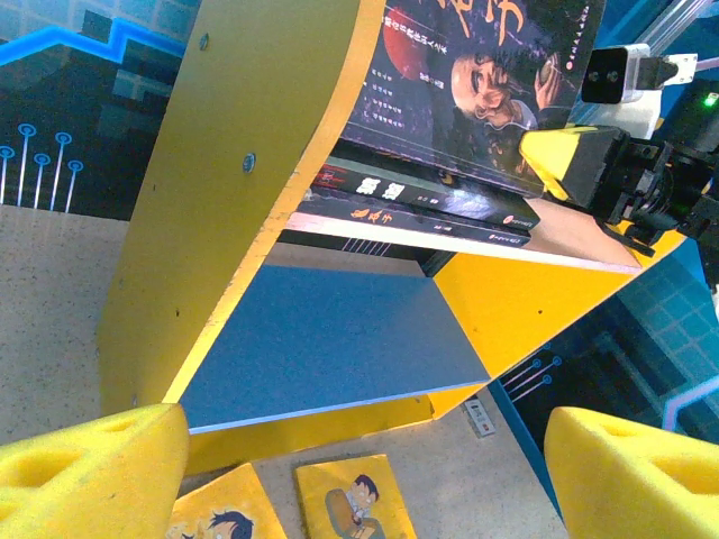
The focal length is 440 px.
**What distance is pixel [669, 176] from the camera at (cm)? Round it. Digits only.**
36

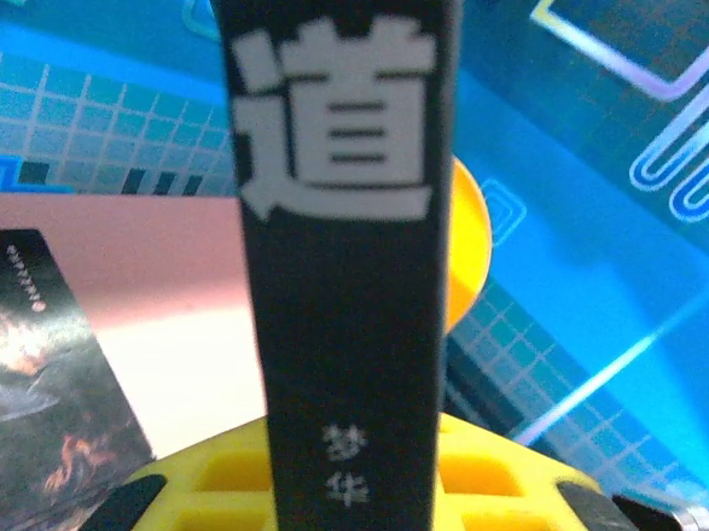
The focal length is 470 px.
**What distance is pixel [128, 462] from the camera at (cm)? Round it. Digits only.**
19

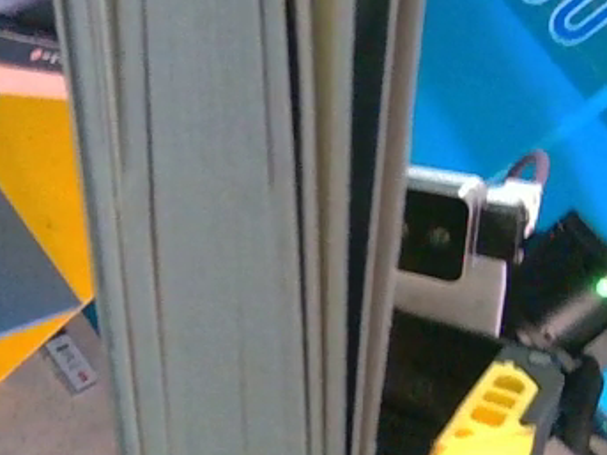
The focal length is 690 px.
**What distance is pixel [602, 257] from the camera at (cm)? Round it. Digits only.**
34

